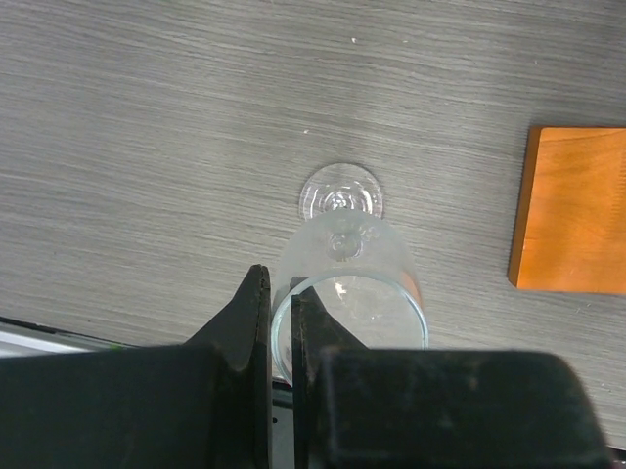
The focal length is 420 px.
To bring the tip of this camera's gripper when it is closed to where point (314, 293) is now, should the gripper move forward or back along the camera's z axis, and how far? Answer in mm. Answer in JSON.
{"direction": "back", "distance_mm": 25}

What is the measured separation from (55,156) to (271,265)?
202 millimetres

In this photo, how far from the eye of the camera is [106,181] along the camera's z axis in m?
0.344

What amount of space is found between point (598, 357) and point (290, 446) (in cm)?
27.6

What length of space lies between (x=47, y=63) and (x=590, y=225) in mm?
429

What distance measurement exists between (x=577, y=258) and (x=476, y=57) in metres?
0.165

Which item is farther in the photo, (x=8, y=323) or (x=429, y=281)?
(x=8, y=323)

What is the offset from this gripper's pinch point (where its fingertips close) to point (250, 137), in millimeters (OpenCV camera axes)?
(-39, -95, 179)

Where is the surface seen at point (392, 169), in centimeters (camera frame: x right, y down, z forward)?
(6.1, -5.0, 32.8)

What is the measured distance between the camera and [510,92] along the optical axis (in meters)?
0.309

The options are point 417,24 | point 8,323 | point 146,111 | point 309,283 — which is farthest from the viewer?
point 8,323

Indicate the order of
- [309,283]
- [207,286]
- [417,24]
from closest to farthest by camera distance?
1. [309,283]
2. [417,24]
3. [207,286]

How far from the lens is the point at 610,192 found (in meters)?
0.305

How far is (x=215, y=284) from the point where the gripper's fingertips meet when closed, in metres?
0.227

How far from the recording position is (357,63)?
310mm

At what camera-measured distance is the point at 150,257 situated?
1.178ft

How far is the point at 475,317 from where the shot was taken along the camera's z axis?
0.355 m

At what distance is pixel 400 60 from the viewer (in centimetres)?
30.8

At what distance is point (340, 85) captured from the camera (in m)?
0.315

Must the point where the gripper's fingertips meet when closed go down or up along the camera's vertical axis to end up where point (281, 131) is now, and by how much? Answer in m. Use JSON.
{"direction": "up", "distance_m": 0.098}

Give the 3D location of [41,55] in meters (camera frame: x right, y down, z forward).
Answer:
(-0.214, -0.141, 0.321)

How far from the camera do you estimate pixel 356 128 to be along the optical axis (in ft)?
1.057

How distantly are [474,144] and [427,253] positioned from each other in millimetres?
91

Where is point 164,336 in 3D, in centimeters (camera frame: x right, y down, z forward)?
(-13.5, 9.3, 37.8)

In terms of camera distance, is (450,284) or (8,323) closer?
(450,284)

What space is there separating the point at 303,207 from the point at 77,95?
0.661ft
